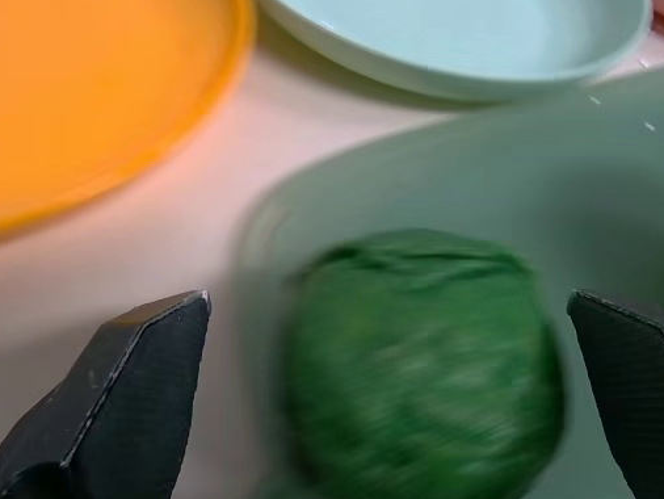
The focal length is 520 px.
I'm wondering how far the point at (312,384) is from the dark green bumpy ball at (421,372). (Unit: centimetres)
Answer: around 2 centimetres
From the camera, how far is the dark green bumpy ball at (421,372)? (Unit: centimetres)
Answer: around 8 centimetres
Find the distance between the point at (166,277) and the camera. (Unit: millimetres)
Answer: around 143 millimetres
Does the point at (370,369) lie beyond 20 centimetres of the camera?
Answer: no
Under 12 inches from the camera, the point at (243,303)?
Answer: yes
